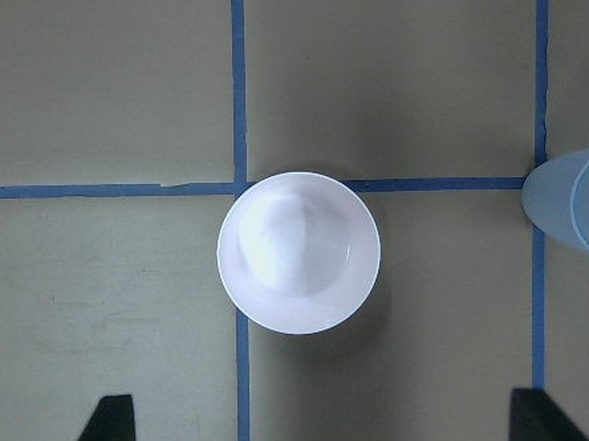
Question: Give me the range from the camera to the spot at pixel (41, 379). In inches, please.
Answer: 19.9 in

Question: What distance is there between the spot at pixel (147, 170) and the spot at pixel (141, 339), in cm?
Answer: 13.7 cm

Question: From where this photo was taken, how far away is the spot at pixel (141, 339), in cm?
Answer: 50.4 cm

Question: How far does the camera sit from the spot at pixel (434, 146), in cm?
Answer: 48.7 cm

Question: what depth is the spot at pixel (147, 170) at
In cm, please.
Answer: 48.4 cm

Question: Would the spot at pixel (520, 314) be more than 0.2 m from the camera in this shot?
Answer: Yes

